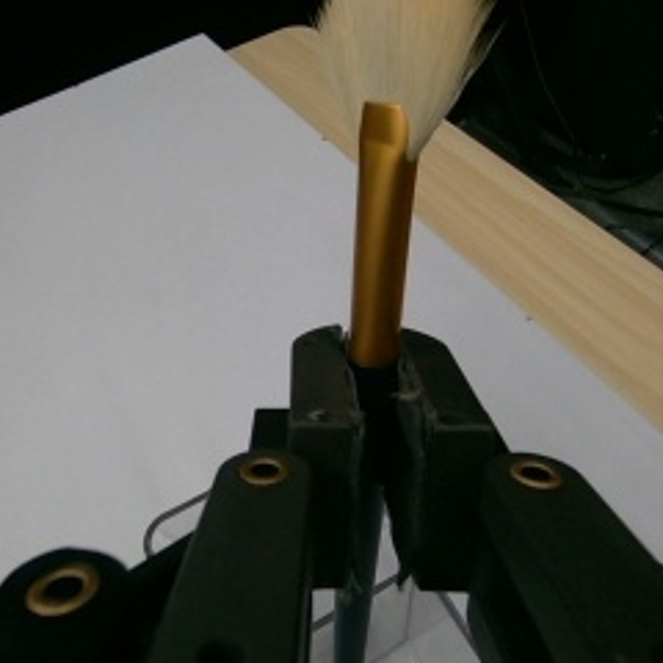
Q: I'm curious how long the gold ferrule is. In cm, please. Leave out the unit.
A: 3.8
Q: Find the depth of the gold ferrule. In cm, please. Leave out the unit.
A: 8.1
